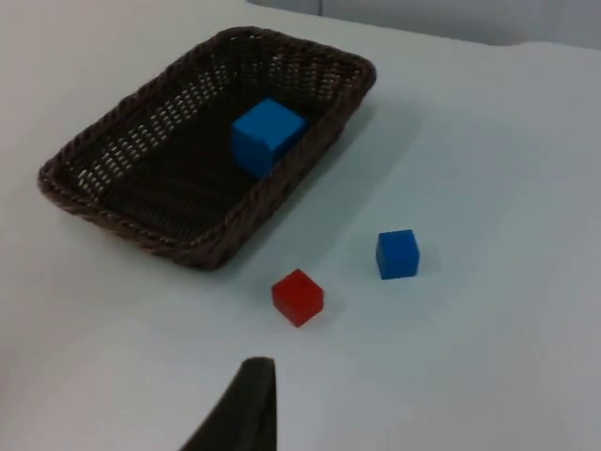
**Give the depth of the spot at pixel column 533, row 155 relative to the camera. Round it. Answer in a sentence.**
I'd say 23 inches.

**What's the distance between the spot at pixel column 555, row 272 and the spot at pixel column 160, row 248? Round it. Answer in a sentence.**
It comes to 13 inches.

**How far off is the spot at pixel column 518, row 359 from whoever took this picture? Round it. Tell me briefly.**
17 inches or so.

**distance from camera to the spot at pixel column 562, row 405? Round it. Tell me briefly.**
16 inches.

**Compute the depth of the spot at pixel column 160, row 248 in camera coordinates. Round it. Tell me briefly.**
Around 17 inches.

